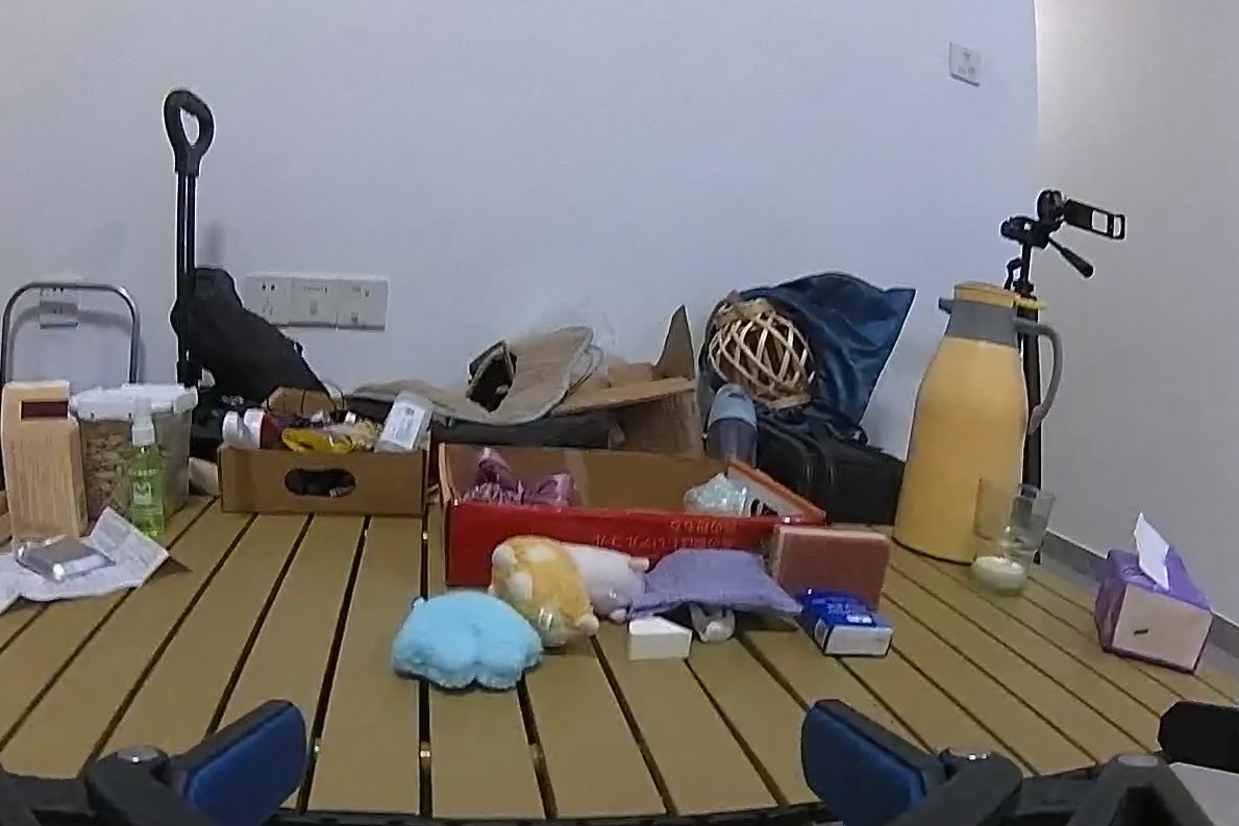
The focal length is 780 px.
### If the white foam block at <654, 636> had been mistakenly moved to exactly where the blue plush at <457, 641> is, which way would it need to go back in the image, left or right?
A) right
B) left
A) right

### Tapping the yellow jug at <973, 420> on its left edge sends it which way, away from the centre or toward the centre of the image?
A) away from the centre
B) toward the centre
A) away from the centre

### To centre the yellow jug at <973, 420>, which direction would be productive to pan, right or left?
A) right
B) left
A) right

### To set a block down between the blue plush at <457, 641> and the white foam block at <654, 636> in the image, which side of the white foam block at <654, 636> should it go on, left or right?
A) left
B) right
A) left

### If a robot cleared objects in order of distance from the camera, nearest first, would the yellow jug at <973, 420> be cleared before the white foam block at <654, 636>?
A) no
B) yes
A) no

